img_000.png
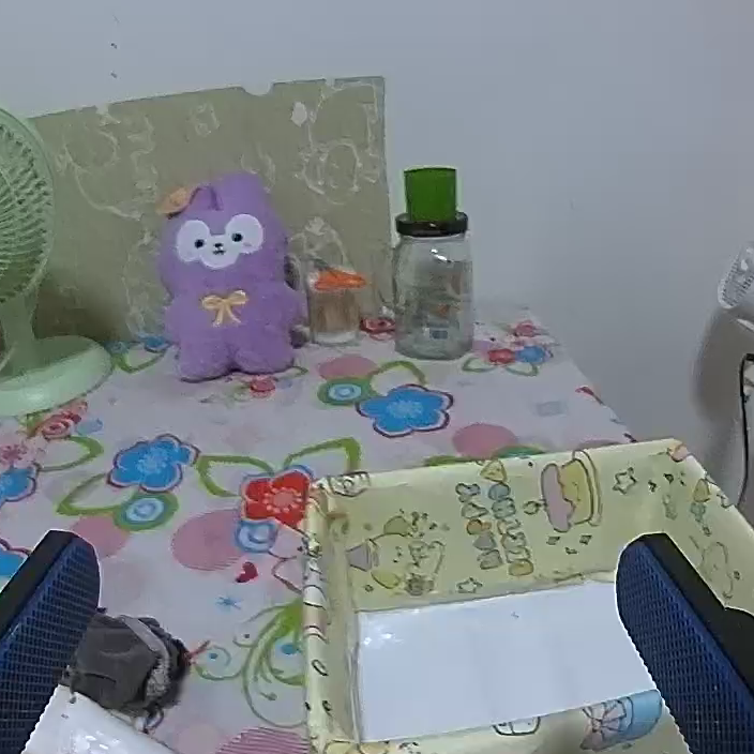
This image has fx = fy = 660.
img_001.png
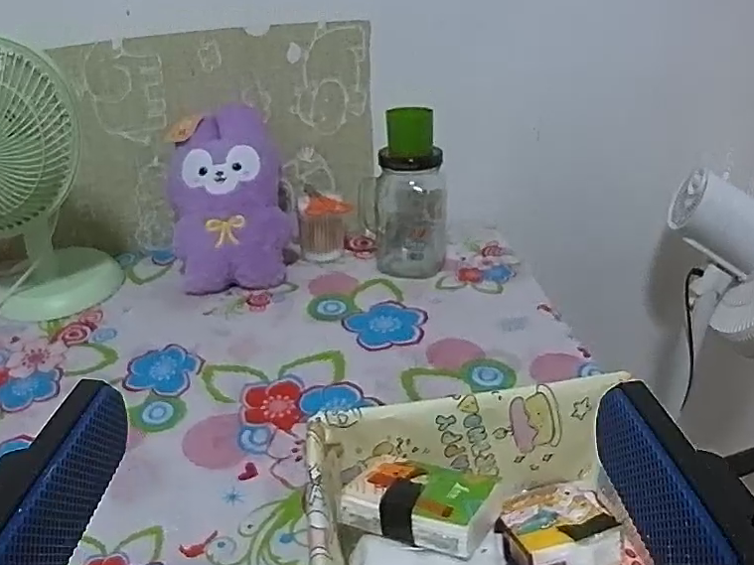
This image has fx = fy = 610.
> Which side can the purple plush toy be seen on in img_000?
left
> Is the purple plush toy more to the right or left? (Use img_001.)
left
